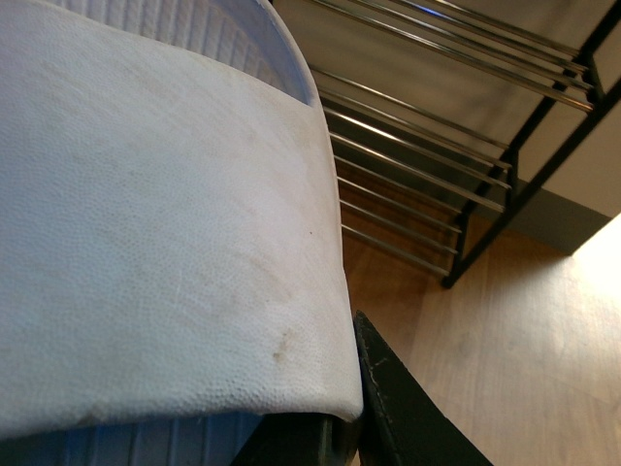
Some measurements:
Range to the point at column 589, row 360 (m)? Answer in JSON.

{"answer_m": 0.652}

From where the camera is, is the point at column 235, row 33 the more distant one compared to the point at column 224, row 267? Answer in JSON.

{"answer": true}

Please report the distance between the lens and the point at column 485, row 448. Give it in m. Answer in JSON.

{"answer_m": 0.533}

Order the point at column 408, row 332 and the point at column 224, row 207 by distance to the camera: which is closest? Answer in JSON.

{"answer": "point at column 224, row 207"}

